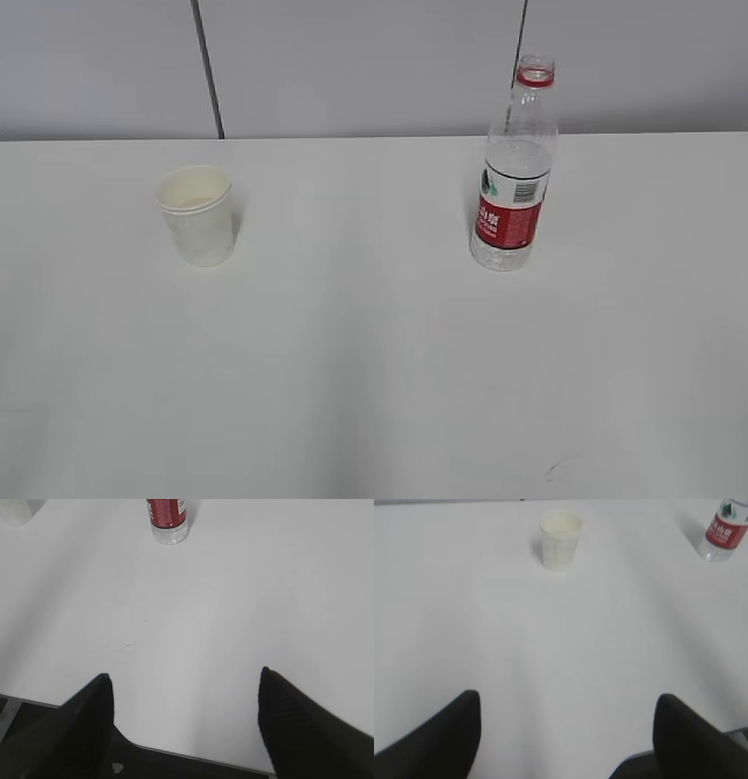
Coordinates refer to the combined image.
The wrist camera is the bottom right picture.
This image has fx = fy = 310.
[INFO] the bottle at (730, 525) camera distance: 51.1cm
[INFO] point (559, 633) z distance from camera: 44.8cm
[INFO] depth at the cup at (560, 541): 46.8cm
[INFO] lens-to-point (594, 749) distance: 35.1cm
[INFO] point (683, 529) depth estimate: 64.5cm
[INFO] estimated 3D distance, the cup at (560, 541) to the bottle at (730, 525): 28.5cm
[INFO] depth of point (393, 558): 52.1cm
[INFO] camera range to point (615, 680): 40.7cm
